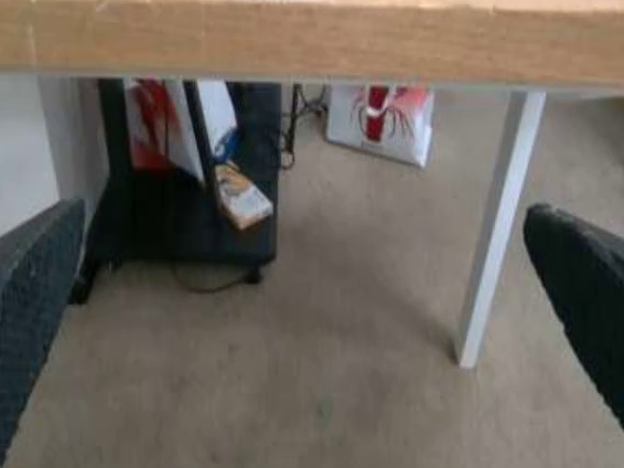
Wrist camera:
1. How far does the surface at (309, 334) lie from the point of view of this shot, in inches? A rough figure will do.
44 in.
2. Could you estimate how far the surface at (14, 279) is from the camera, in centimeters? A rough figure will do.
8 cm.
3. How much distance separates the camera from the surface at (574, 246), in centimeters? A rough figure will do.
11 cm.
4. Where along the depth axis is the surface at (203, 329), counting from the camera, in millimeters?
1101 mm.
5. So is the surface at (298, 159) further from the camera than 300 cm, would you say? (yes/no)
No.
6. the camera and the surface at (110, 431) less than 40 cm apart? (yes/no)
No.
